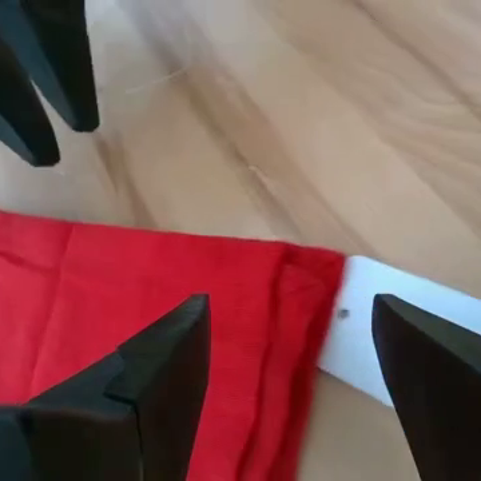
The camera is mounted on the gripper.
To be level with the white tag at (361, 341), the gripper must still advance 1.0 cm.
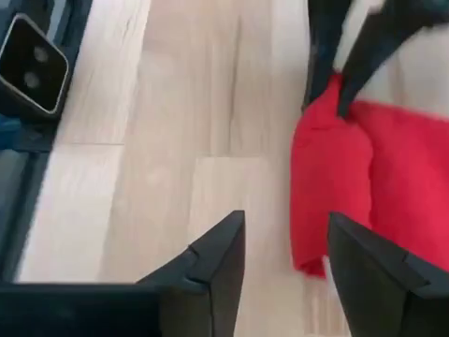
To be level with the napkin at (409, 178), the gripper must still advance 8.3 cm.
